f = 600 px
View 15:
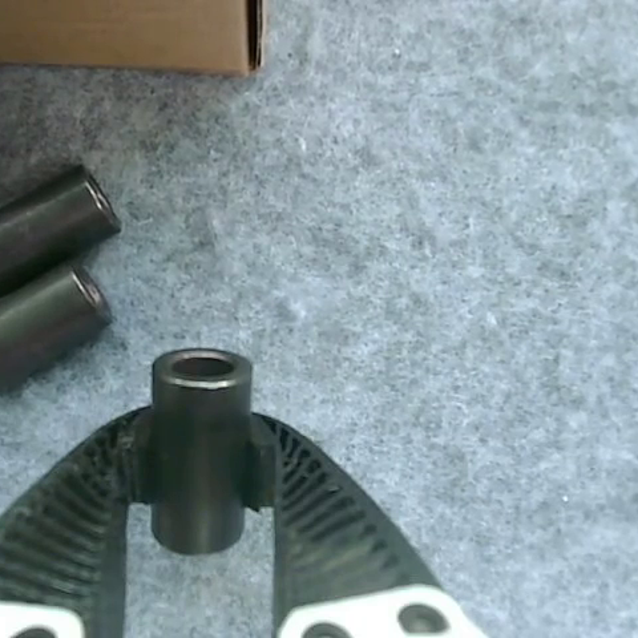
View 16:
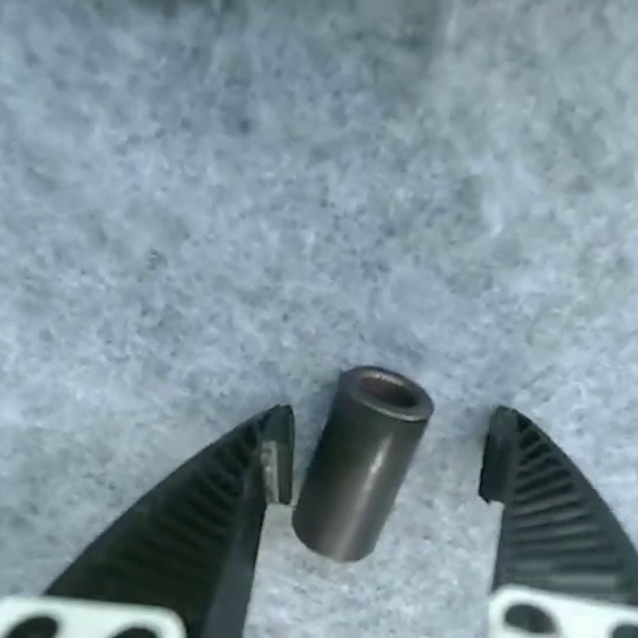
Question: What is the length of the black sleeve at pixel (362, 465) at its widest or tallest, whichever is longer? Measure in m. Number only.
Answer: 0.039

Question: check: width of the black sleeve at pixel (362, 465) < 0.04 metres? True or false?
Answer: true

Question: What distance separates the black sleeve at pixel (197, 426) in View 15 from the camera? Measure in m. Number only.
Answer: 0.105

